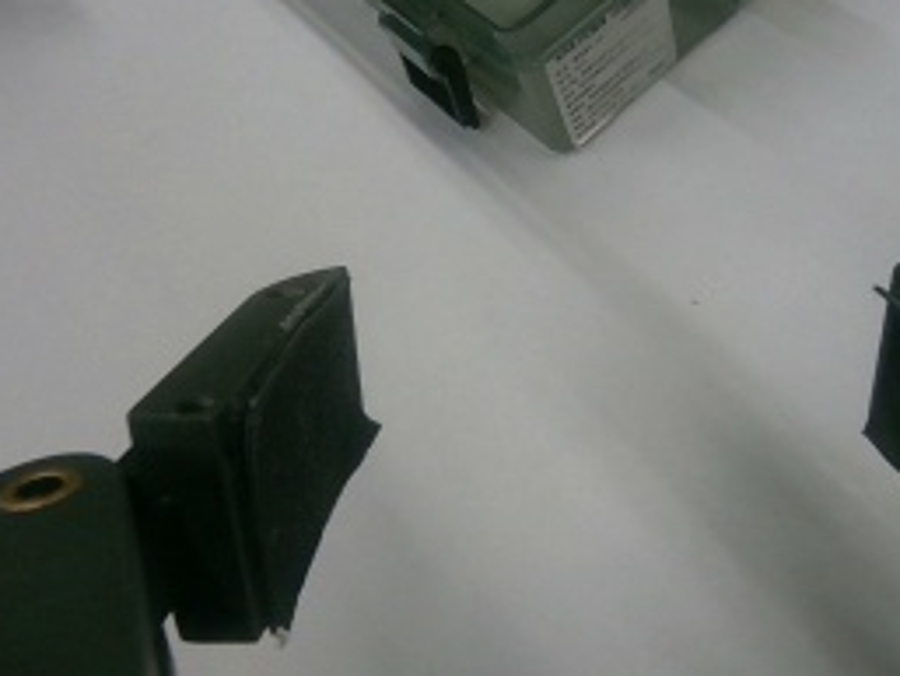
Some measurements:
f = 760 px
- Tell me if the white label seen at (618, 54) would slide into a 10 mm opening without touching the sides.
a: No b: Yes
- a
